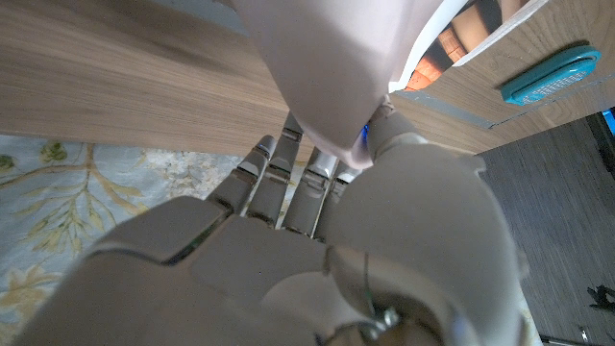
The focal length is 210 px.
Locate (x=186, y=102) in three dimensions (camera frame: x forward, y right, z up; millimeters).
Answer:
(258, -150, 87)

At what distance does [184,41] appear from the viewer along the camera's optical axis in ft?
0.609

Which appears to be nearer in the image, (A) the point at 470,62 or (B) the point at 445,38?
(B) the point at 445,38

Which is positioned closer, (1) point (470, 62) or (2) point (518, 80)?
(1) point (470, 62)

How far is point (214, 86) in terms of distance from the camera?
0.788 ft

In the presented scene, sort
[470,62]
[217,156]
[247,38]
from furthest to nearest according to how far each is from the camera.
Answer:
[217,156] > [470,62] > [247,38]

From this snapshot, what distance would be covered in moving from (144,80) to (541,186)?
2.025 metres

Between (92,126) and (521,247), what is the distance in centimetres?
206.9

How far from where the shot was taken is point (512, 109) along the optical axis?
404mm

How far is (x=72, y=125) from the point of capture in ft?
0.877

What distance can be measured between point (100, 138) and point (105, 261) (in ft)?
1.185

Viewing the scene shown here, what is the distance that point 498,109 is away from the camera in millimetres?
395

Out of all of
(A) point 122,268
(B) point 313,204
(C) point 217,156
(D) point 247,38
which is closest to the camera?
(A) point 122,268

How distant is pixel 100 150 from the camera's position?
12.52 inches

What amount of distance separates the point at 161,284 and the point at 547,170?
2035mm

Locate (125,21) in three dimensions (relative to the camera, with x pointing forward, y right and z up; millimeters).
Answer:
(164, -143, 113)

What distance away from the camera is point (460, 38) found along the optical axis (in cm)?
20.0

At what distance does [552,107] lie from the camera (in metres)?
0.420

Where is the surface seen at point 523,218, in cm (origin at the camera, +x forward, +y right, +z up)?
(142.2, 141.2, -23.4)

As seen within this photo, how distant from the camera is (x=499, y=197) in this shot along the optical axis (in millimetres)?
1541

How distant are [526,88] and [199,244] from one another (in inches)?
16.63

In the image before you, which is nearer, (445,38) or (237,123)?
(445,38)

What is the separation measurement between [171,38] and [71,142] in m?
0.265
